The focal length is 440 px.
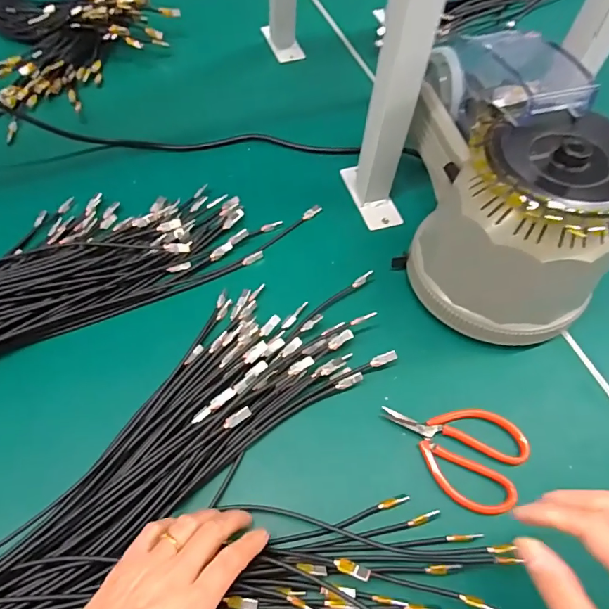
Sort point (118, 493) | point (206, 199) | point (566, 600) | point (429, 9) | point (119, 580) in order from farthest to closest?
1. point (206, 199)
2. point (429, 9)
3. point (118, 493)
4. point (119, 580)
5. point (566, 600)

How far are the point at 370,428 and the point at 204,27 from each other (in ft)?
2.118

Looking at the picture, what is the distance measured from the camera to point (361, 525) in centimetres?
32.2

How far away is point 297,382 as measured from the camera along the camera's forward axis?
37.7 cm

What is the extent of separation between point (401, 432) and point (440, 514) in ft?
0.225

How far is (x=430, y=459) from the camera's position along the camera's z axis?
1.159ft

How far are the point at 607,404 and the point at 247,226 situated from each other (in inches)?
14.77

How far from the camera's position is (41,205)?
50.6cm

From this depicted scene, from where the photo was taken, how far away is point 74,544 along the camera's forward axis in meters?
0.286

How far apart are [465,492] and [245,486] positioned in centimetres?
17.4

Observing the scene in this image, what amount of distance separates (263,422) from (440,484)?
0.149 m

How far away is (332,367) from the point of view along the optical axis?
38.4 cm

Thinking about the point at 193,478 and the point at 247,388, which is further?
the point at 247,388

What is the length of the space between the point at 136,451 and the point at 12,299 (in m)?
0.210

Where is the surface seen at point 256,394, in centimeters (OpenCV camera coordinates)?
(-4.1, 7.8, 36.0)

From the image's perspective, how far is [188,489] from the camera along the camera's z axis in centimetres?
32.3

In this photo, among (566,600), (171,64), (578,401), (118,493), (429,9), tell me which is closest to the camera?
(566,600)

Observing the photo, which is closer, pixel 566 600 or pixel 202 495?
pixel 566 600

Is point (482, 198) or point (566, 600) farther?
point (482, 198)

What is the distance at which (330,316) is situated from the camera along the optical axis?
0.417 metres

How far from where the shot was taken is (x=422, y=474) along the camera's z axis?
1.142 ft

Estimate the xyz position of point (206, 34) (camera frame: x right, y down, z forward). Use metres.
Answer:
(-0.151, -0.401, 0.690)

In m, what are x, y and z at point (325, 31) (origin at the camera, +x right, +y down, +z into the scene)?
(0.028, -0.413, 0.720)
